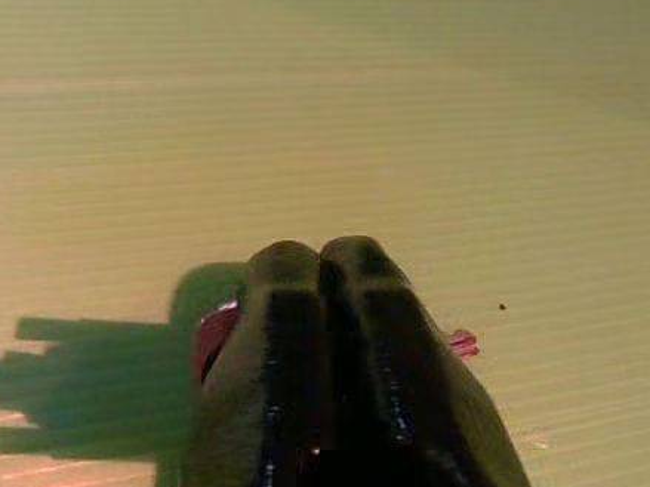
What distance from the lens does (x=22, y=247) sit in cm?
13.0

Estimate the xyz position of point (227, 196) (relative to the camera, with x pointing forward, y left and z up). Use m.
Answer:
(0.153, 0.026, 0.012)

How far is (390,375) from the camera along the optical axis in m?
0.065

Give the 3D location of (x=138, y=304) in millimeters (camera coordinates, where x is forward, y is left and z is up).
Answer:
(131, 42, -14)

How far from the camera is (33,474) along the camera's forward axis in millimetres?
108

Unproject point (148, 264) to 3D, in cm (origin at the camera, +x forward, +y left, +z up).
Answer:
(13.7, 4.1, -0.5)

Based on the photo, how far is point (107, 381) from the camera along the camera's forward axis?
120 millimetres

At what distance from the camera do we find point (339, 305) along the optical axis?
7.9 centimetres

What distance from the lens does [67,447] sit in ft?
0.368

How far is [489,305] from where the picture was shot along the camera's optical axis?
15.2 cm

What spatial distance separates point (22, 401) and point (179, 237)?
0.166 ft

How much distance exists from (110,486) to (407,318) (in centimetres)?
7.3

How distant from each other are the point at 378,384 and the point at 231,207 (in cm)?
9.5

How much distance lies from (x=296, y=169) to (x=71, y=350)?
0.075 meters

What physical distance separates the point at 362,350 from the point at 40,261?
0.092 meters

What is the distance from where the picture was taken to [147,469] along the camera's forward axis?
11.4 cm

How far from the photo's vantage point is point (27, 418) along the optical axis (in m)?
0.113

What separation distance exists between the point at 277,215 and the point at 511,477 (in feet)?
0.325
